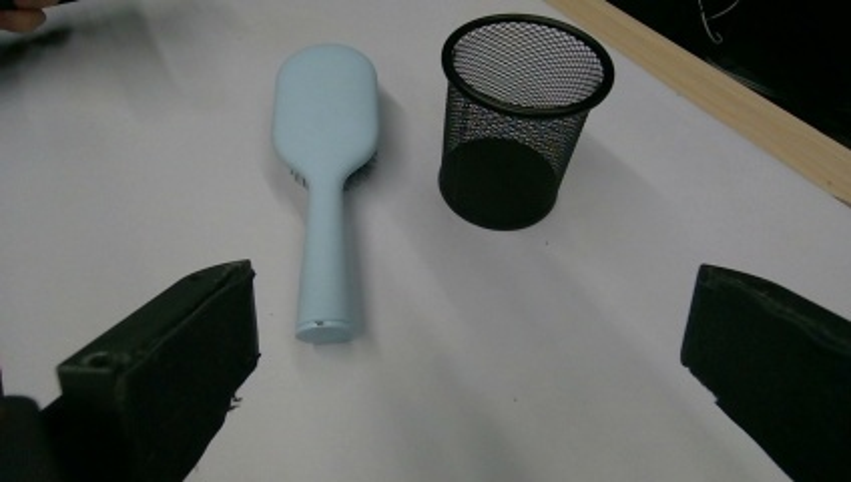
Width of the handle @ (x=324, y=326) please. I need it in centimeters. roughly 2.3 cm
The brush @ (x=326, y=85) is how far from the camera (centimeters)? roughly 29.8 cm
